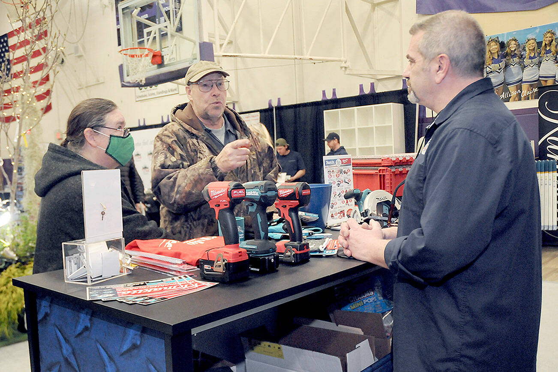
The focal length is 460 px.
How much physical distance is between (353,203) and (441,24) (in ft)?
3.68

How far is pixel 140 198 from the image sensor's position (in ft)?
10.1

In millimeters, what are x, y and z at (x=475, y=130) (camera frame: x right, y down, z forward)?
(473, -135, 1104)

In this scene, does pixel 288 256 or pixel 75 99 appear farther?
pixel 75 99

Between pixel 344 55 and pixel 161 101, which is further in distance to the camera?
pixel 161 101

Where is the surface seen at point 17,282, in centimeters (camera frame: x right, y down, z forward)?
(-86, 32, 150)

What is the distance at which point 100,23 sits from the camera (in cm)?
1005

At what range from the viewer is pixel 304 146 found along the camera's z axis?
321 inches

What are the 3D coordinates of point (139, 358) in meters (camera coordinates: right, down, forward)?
(-0.34, 0.42, 1.12)

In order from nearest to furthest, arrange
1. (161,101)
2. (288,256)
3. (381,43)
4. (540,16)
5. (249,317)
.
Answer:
(288,256) < (249,317) < (540,16) < (381,43) < (161,101)

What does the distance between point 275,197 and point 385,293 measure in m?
0.79

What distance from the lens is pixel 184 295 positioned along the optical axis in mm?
1169

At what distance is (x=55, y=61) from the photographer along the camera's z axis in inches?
193

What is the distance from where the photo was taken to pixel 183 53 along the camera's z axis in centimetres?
569

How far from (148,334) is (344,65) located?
6.21 m

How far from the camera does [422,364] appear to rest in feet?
4.05

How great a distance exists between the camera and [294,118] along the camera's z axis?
8.20 m

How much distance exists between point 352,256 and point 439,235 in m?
0.49

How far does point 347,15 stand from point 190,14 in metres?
2.90

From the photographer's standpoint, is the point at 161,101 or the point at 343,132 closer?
the point at 343,132

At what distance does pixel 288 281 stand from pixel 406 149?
6.25 metres

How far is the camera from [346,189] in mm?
2258

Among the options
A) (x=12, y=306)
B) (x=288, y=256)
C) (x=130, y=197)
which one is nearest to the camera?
(x=288, y=256)
